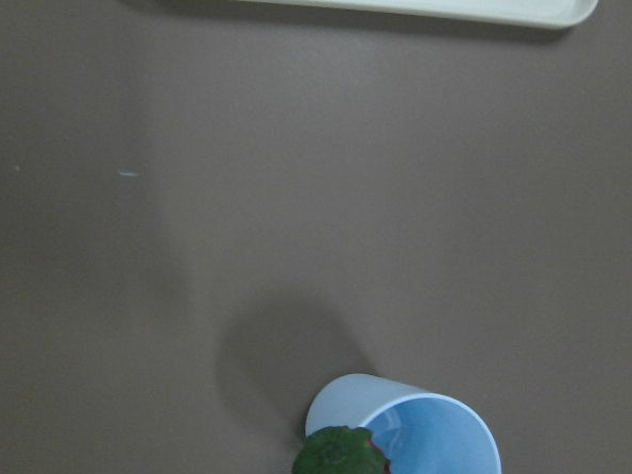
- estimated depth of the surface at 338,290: 28.2 centimeters
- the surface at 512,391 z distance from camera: 31.0 centimeters
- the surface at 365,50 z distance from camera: 29.3 centimeters
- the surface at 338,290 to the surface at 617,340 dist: 20.0 centimeters
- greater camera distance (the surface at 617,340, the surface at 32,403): the surface at 617,340
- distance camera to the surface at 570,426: 32.0 centimeters
